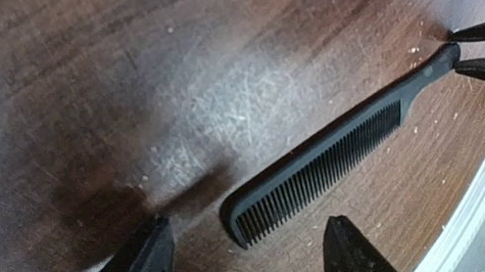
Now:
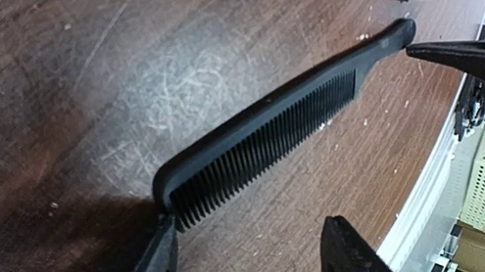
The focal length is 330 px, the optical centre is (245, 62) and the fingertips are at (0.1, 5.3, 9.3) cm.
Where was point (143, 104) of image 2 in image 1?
[228, 97]
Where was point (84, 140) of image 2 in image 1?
[178, 123]
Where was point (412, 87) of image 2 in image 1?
[462, 100]
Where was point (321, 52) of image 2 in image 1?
[377, 61]
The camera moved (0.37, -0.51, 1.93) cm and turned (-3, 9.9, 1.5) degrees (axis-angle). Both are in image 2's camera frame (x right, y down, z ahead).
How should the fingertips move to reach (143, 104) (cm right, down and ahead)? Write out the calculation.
Same point in image 1: (228, 97)
Lens distortion: too large to triangulate
Depth by eye ~ 8.6 cm
Right of the camera = (x - centre x) * depth / focal length = (143 - 245) * 8.6 / 330 = -2.7 cm
Down from the camera = (y - centre y) * depth / focal length = (104 - 62) * 8.6 / 330 = 1.1 cm
Offset = (right, down, depth) - fingertips = (-2.7, 1.1, 8.6) - (0.1, 5.3, 9.3) = (-2.8, -4.2, -0.7) cm
Would closing now pinch that exact spot? no
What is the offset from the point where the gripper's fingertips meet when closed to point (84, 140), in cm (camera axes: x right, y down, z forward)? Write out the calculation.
Same point in image 1: (178, 123)
Lens distortion: too large to triangulate
Depth by eye ~ 7.5 cm
Right of the camera ~ -4.1 cm
Down from the camera ~ 2.0 cm
Offset = (right, down, depth) - fingertips = (-4.1, 2.0, 7.5) - (0.1, 5.3, 9.3) = (-4.2, -3.3, -1.8) cm
Would closing now pinch that exact spot? no
